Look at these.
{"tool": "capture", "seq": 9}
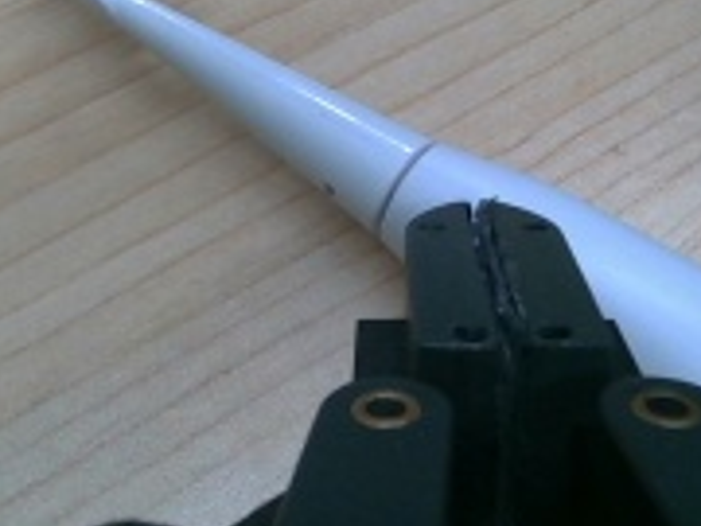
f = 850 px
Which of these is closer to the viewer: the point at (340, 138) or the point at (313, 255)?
the point at (340, 138)

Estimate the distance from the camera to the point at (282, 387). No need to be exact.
12 centimetres

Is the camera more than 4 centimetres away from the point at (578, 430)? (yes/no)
yes

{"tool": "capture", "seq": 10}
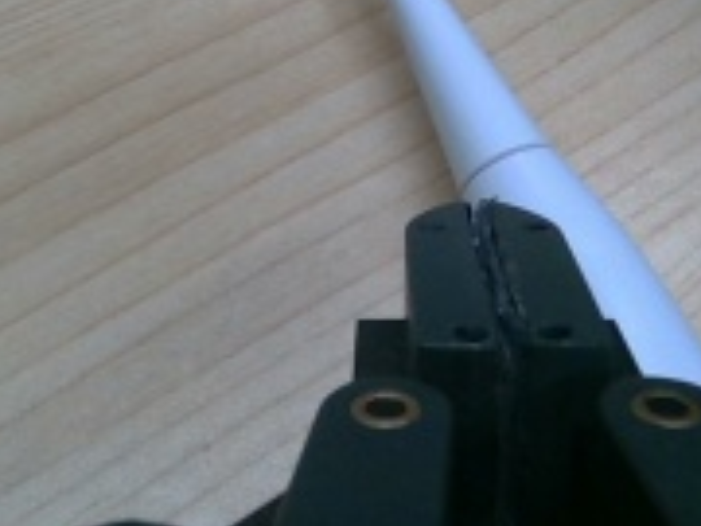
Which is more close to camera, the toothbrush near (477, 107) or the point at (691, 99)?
the toothbrush near (477, 107)

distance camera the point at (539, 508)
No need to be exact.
7 centimetres

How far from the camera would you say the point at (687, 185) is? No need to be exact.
14 centimetres

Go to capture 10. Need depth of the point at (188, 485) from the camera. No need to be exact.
12 centimetres

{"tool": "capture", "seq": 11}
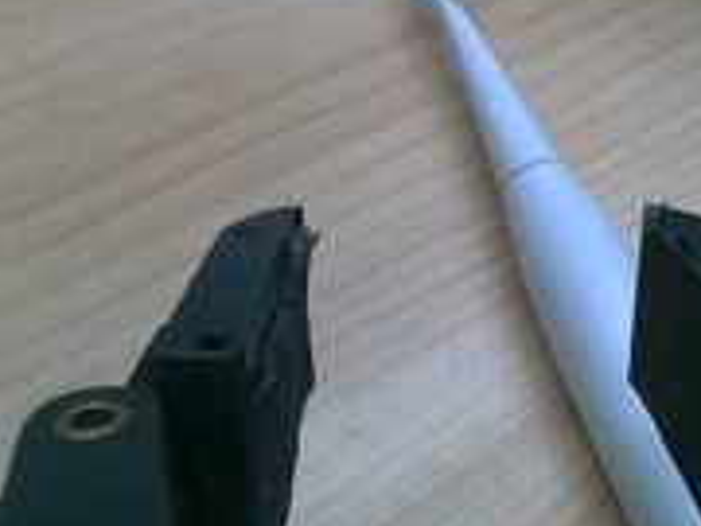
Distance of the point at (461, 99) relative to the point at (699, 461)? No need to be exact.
14 centimetres

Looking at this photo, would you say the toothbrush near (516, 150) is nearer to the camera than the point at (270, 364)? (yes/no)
no

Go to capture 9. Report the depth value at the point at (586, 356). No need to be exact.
7 centimetres

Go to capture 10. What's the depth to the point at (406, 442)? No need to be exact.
6 centimetres

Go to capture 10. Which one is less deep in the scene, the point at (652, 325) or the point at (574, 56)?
the point at (652, 325)

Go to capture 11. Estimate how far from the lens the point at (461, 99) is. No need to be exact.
22 centimetres

